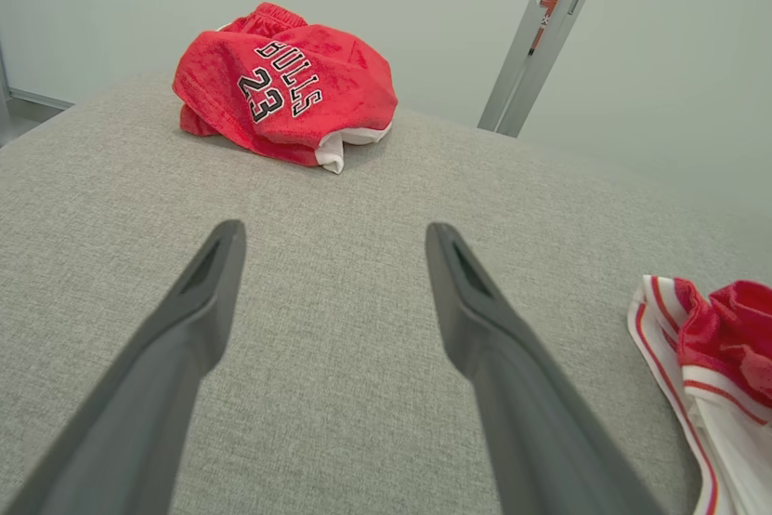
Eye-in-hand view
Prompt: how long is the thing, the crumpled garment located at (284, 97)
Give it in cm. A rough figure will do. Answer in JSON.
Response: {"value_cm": 17}

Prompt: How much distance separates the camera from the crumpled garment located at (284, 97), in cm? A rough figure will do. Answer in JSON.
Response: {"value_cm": 35}

